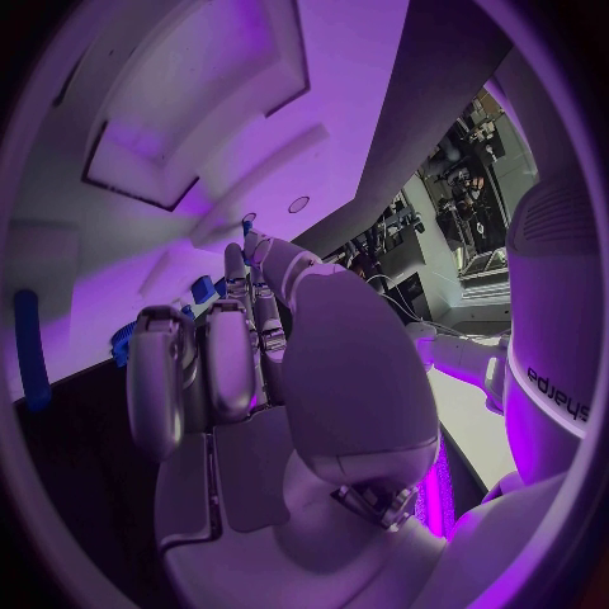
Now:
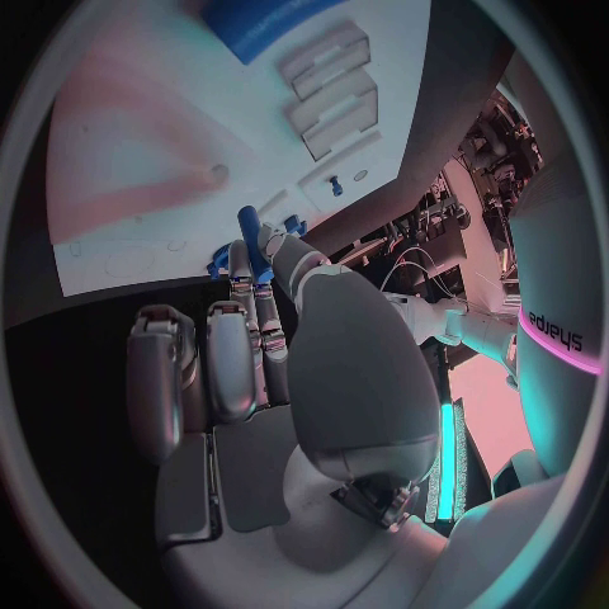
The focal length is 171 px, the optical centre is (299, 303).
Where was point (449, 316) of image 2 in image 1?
[419, 344]
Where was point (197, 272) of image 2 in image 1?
[104, 355]
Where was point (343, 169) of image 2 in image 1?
[263, 199]
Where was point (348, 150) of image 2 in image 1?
[266, 165]
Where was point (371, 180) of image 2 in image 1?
[318, 207]
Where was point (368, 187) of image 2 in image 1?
[315, 215]
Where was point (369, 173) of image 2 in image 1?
[314, 197]
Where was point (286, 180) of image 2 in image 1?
[162, 240]
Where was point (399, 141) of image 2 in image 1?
[359, 145]
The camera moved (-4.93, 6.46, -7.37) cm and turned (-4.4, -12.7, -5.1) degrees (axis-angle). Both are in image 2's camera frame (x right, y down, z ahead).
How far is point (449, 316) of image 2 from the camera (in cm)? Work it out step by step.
Same point in image 1: (419, 344)
Lens distortion: too large to triangulate
Estimated depth ≈ 39.6 cm
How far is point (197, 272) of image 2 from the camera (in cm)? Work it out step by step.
Same point in image 1: (104, 355)
Lens distortion: too large to triangulate
Estimated depth ≈ 26.1 cm
